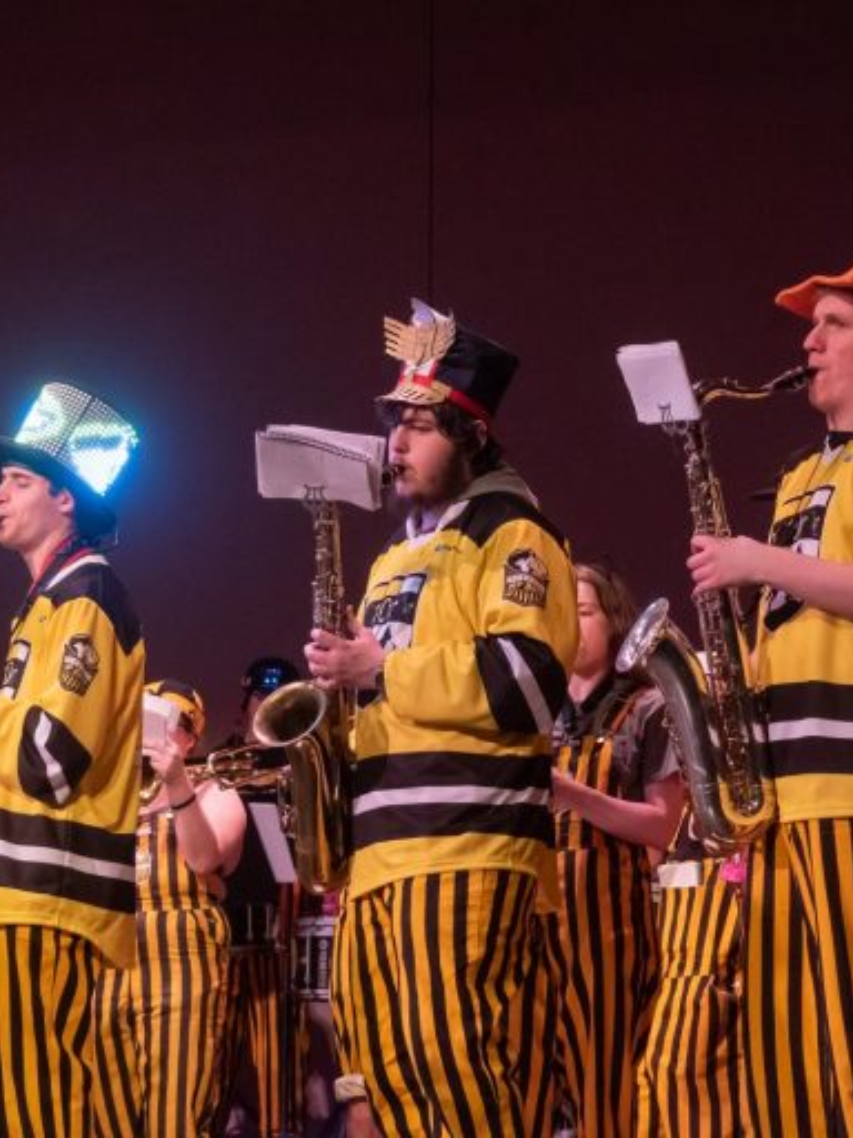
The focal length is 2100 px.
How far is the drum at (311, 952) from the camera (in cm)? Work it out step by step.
Endpoints: (316, 913), (308, 1001)
True span ~ 35.7 cm
Span in pixels = sqrt((316 - 308)**2 + (1001 - 913)**2) = 88 px
Depth = focal length * true span / span in pixels = 2100 * 35.7 / 88 = 851.9 cm
